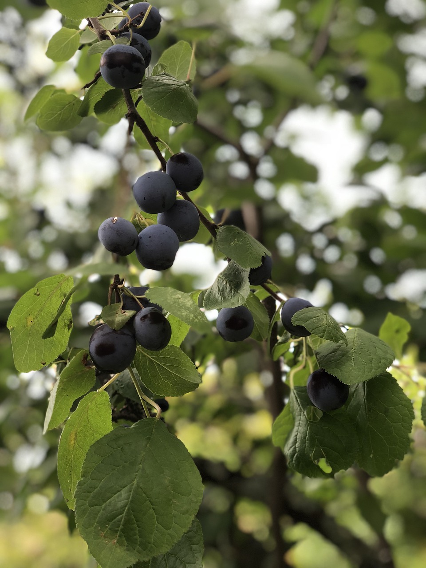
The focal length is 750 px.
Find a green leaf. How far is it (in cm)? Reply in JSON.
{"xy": [81, 439], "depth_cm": 41.3}
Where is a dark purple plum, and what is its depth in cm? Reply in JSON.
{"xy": [112, 348], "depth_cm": 37.9}
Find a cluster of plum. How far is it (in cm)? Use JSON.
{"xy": [168, 215], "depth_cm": 41.9}
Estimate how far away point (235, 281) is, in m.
0.410
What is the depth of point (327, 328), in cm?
39.9
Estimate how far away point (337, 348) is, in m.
0.423
